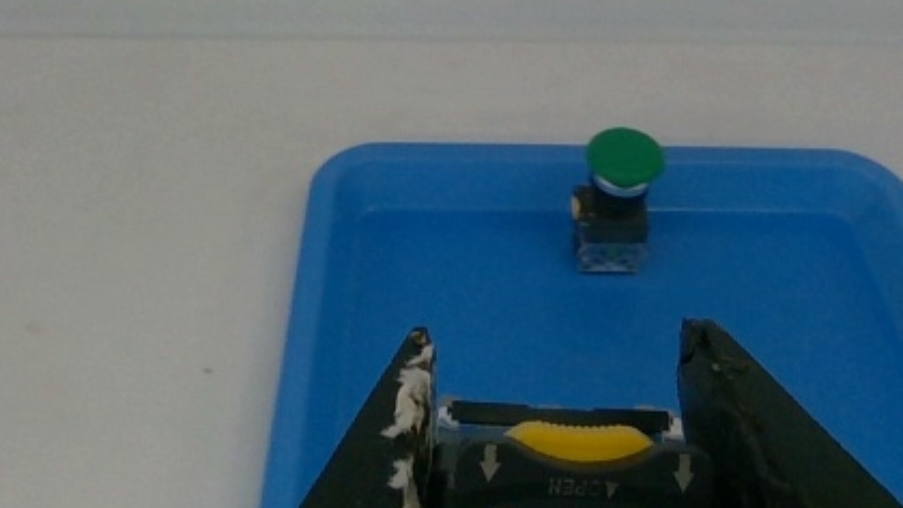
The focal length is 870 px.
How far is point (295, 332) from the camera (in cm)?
38.8
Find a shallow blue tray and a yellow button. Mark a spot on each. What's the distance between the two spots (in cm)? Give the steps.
Shallow blue tray: pixel (803, 248), depth ≈ 48.3 cm
Yellow button: pixel (583, 444), depth ≈ 8.3 cm
Offset across the image ≈ 16.7 cm
Depth offset = 48.3 - 8.3 = 40.0 cm
Total distance = √(offset across the image² + depth offset²) = √(16.7² + 40.0²) = 43.3 cm
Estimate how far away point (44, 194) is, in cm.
49.1
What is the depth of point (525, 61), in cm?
60.8
